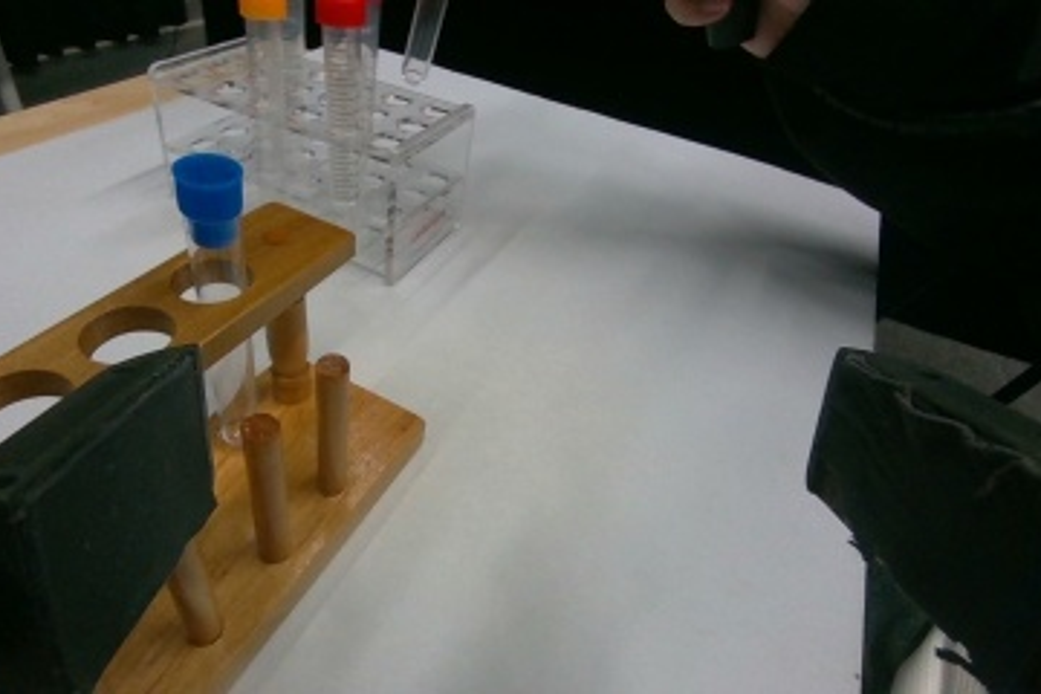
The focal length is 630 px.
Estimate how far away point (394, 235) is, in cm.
31.0
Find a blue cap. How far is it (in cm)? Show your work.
Pixel: (206, 172)
Edge pixels: (206, 154), (206, 247)
Span in pixels = 247 − 154 = 93 px
Actual span ≈ 2.3 cm
Distance = focal length × actual span ÷ span in pixels = 630 × 2.3 ÷ 93 = 15.6 cm
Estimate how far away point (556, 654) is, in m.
0.194
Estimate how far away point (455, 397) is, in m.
0.273
